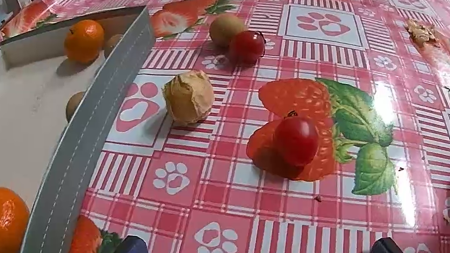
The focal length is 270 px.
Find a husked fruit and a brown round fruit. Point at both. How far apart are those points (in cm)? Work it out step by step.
Husked fruit: pixel (188, 98), depth: about 13.2 cm
Brown round fruit: pixel (226, 30), depth: about 17.4 cm
Offset in the image plane: about 6.2 cm
Depth offset = 17.4 - 13.2 = 4.2 cm
Distance = sqrt(offset in the image plane^2 + depth offset^2) = sqrt(6.2^2 + 4.2^2) = 7.5 cm
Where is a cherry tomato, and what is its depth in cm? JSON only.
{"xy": [295, 140], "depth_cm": 12.4}
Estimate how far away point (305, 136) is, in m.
0.124
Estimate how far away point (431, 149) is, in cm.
14.3
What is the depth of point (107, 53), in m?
0.161
